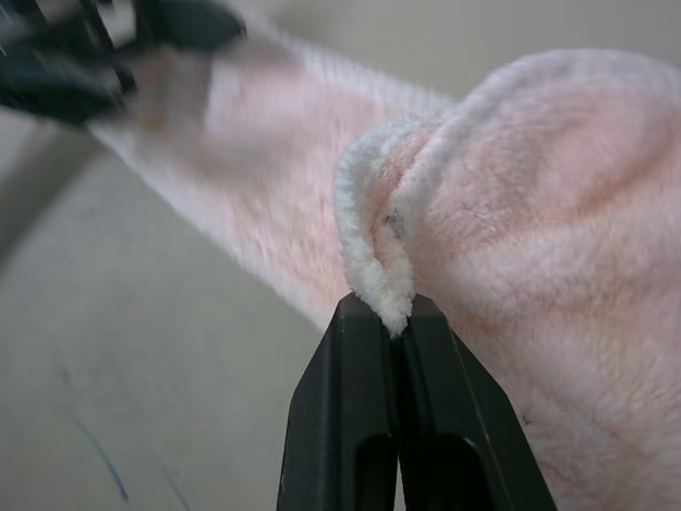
Tell me if pixel x=567, y=264 is farther away than pixel x=122, y=221. Yes or no?
no
Tell me if pixel x=620, y=272 is farther away than pixel x=99, y=475. Yes or no?
no
Tell me if pixel x=193, y=381 is farther away than pixel x=615, y=256. Yes or no?
yes
What's the depth to pixel x=155, y=447, in millimetres?
159 mm
